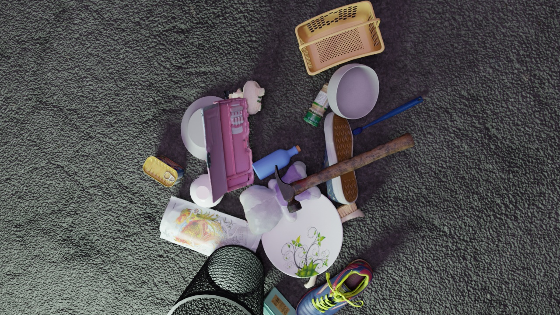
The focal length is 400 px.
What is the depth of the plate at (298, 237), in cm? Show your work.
Opposite edges: (273, 266), (338, 213)
Actual size across the view ≈ 21.7 cm
Size in pixels = √((338 − 273)² + (266 − 213)²) = 84 px
Distance = focal length × actual size ÷ size in pixels = 400 × 21.7 ÷ 84 = 103.3 cm
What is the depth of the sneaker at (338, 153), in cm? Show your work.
Opposite edges: (333, 112), (342, 204)
Actual size across the view ≈ 23.2 cm
Size in pixels = √((342 − 333)² + (204 − 112)²) = 92 px
Distance = focal length × actual size ÷ size in pixels = 400 × 23.2 ÷ 92 = 100.9 cm
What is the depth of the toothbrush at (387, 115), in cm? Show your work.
Opposite edges: (352, 133), (422, 98)
Actual size across the view ≈ 19.6 cm
Size in pixels = √((422 − 352)² + (133 − 98)²) = 78 px
Distance = focal length × actual size ÷ size in pixels = 400 × 19.6 ÷ 78 = 100.5 cm
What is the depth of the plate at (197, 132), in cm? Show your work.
Opposite edges: (215, 96), (197, 158)
Actual size across the view ≈ 17.2 cm
Size in pixels = √((215 − 197)² + (158 − 96)²) = 65 px
Distance = focal length × actual size ÷ size in pixels = 400 × 17.2 ÷ 65 = 105.8 cm
